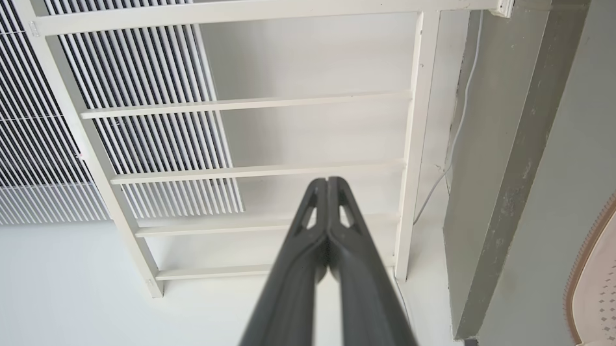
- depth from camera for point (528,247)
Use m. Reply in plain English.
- Approximately 0.752 metres.
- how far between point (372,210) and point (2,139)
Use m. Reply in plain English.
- ~1.275 metres
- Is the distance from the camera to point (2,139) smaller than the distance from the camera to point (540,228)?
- no
